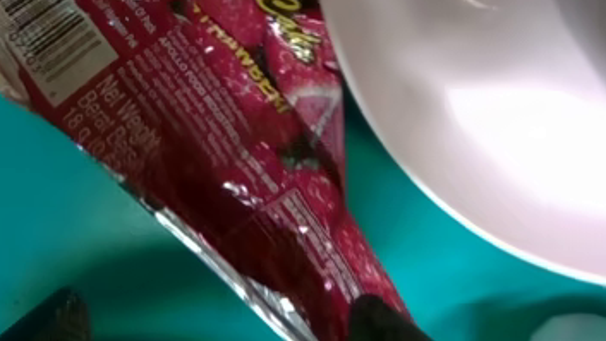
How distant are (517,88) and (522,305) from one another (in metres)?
0.074

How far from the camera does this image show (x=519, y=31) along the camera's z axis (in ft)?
0.405

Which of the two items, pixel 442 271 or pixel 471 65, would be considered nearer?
pixel 471 65

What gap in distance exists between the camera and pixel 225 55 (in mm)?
109

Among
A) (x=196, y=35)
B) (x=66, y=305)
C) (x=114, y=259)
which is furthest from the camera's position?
(x=114, y=259)

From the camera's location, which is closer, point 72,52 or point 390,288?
point 72,52

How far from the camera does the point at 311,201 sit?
0.117 m

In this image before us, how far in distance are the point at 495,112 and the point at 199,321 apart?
101 millimetres

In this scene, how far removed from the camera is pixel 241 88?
0.366 ft

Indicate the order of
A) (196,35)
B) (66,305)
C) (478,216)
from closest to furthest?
(66,305) → (196,35) → (478,216)

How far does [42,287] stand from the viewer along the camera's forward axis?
15.7 centimetres

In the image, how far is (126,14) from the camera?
0.102m

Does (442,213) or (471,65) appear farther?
(442,213)

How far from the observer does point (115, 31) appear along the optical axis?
10.2 cm

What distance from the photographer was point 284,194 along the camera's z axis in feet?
0.381

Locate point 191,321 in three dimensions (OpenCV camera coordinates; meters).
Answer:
(-0.034, 0.045, 0.168)

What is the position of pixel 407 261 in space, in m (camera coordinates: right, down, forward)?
(0.028, 0.025, 0.162)

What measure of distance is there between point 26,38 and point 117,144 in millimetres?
26

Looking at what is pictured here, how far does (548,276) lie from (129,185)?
121 mm

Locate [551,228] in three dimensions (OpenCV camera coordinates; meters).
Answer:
(0.056, 0.013, 0.138)

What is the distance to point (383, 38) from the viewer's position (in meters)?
0.109

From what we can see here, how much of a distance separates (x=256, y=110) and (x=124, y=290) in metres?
0.079
